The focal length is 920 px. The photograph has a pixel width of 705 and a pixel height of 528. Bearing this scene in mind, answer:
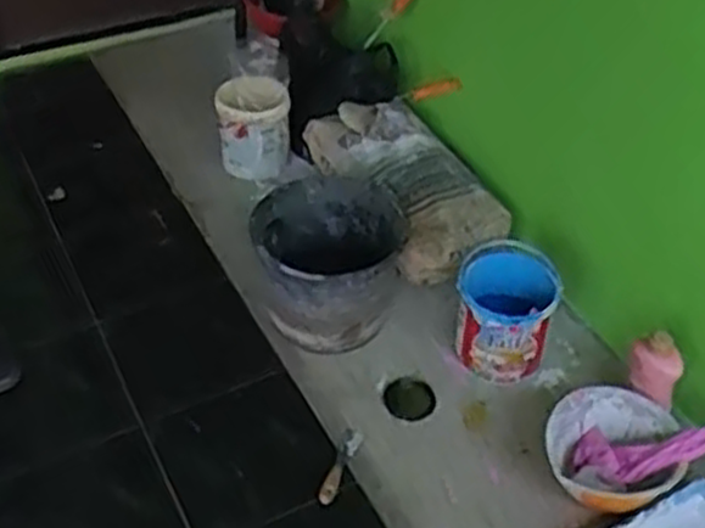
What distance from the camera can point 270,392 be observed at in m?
1.751

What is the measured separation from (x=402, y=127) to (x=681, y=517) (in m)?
1.032

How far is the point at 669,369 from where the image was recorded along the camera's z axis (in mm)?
1573

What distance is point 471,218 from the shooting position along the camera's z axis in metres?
1.970

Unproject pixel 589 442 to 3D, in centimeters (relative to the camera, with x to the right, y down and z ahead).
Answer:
(41.2, 31.0, 160.5)

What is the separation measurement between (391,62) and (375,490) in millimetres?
1025

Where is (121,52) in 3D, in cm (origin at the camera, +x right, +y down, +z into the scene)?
(-64.1, -58.5, 253.3)

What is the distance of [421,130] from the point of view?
2.089 m

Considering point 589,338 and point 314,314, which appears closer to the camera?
point 314,314

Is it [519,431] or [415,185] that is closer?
[519,431]

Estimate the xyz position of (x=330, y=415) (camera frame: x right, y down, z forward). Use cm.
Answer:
(-4.1, 28.3, 171.5)

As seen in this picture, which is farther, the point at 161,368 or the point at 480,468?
the point at 161,368

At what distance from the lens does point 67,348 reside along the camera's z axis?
1817mm

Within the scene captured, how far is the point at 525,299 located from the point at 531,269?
10.3 cm

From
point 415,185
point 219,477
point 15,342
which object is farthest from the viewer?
point 415,185

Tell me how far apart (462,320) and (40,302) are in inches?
33.11

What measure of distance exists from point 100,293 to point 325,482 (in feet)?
2.075

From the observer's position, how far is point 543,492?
1.563 meters

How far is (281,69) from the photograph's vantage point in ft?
7.193

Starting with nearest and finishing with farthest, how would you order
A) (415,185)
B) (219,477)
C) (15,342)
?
1. (219,477)
2. (15,342)
3. (415,185)

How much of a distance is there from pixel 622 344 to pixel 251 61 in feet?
3.636

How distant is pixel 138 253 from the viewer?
6.530 ft

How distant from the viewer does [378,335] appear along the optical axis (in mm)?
1846
